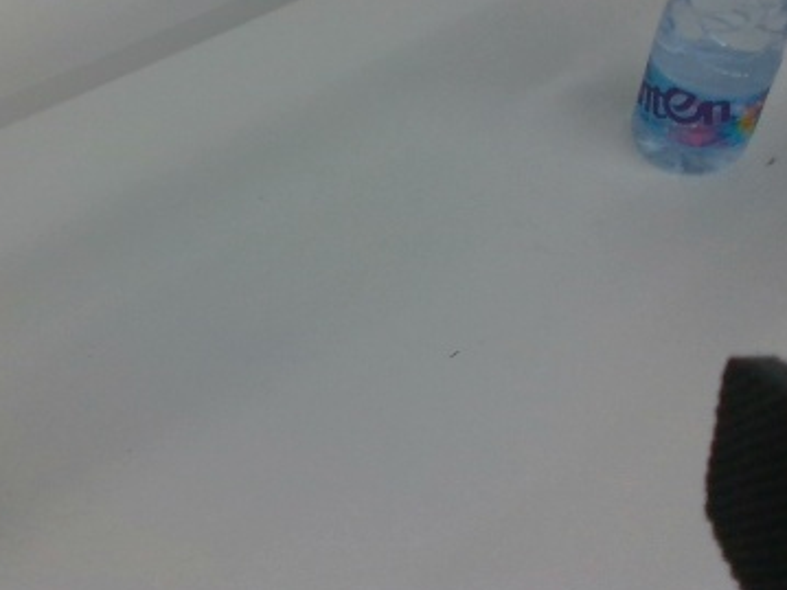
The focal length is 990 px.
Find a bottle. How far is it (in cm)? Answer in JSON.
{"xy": [713, 29], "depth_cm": 49.7}
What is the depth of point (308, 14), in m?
0.684
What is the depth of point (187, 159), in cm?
59.4
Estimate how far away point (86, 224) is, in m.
0.560
